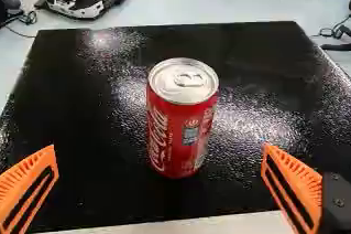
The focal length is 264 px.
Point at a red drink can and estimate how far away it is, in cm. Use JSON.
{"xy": [180, 123], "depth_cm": 20.4}
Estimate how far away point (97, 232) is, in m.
0.217
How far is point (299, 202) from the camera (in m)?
0.135
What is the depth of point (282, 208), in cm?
15.5
